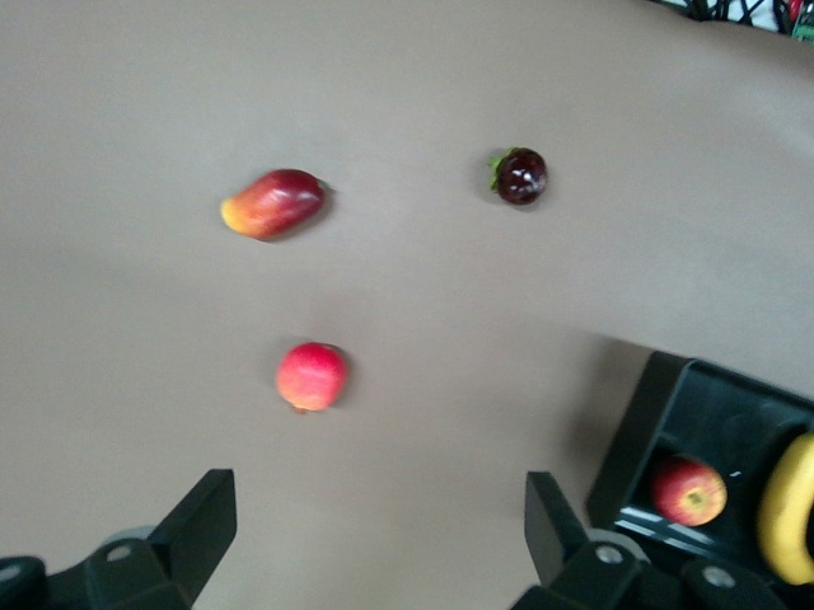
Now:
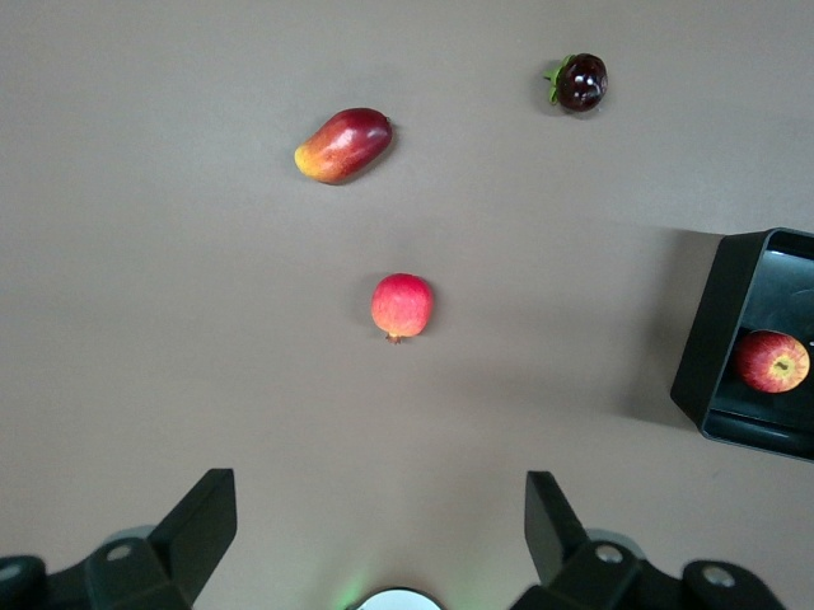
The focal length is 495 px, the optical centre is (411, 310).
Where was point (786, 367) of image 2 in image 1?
[700, 501]
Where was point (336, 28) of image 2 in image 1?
[284, 85]
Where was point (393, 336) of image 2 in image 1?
[297, 407]
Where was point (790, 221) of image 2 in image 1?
[722, 345]
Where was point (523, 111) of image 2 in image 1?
[463, 194]
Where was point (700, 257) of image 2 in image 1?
[628, 368]
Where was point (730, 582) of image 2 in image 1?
on the gripper
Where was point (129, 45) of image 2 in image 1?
[72, 70]
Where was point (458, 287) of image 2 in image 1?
[376, 364]
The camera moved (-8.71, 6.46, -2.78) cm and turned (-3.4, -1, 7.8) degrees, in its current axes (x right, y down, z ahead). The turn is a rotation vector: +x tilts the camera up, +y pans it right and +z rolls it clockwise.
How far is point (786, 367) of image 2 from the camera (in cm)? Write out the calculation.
In image 1: (700, 501)
Lens distortion: small
Corrected for the turn = (700, 501) rotated by (3.4, 1, -7.8) degrees = (727, 429)
Parallax in y = 429 - 367 = 62 px
Pixels from centre = 429 - 310 = 119 px
Depth = (focal length * move down - pixels from centre * move ahead) / parallax = (495 * 6.46 - 119 * (-2.78)) / 62 = (3197.7 - (-330.82)) / 62 = 3528.52 / 62 = 56.9 cm
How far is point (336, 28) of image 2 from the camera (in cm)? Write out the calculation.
In image 1: (284, 85)
Lens distortion: small
Corrected for the turn = (284, 85) rotated by (3.4, 1, -7.8) degrees = (258, 69)
Parallax in x = 258 - 336 = -78 px
Pixels from centre = 258 - 411 = -153 px
Depth = (focal length * move right - pixels from centre * move ahead) / parallax = (495 * (-8.71) - (-153) * (-2.78)) / (-78) = (-4311.45 - 425.34) / (-78) = -4736.79 / (-78) = 60.7 cm
